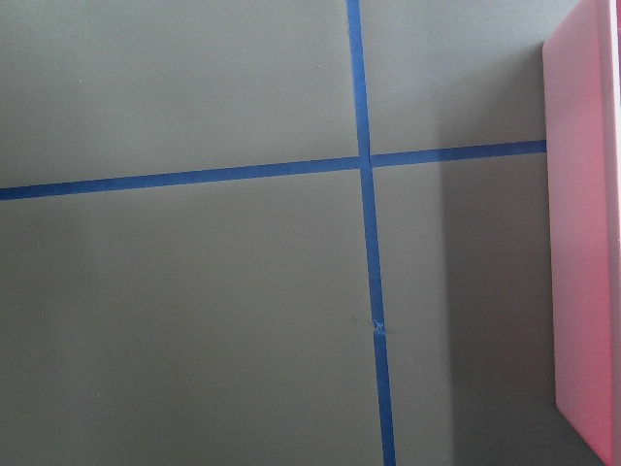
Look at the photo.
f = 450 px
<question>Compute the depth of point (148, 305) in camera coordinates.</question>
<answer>36.7 centimetres</answer>
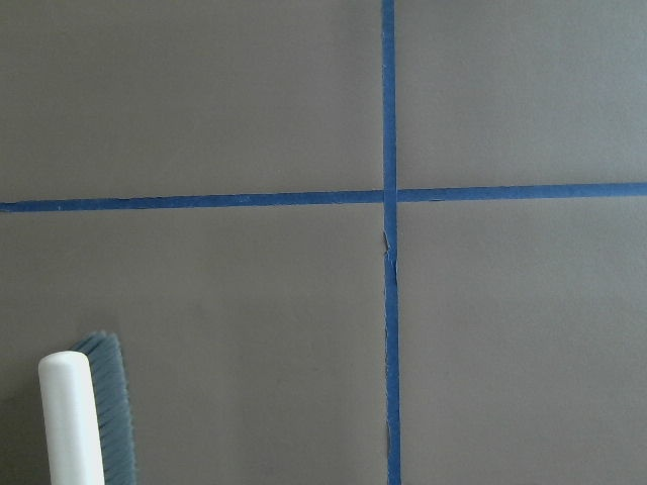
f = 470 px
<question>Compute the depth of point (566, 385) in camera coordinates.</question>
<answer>35.1 centimetres</answer>
